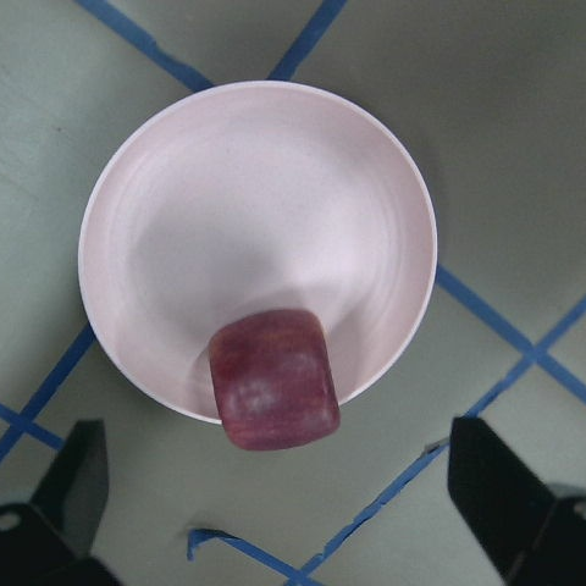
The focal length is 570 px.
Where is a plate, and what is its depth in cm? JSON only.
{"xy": [261, 195], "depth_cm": 32.2}
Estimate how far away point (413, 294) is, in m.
0.33
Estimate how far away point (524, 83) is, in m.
0.31
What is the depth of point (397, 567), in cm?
43.8
